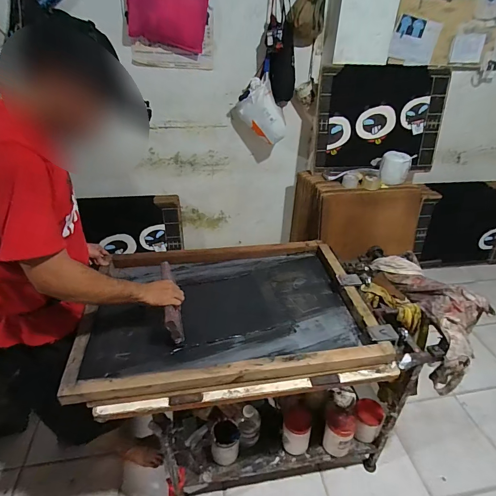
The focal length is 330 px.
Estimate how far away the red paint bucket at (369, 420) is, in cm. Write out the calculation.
Edge pixels: (370, 398), (368, 443)
Actual span ≈ 17.2 cm
Span in the image = √((370 − 368)² + (443 − 398)²) = 45 px
Distance from the camera = focal length × actual span ÷ span in the image = 330 × 17.2 ÷ 45 = 126.1 cm
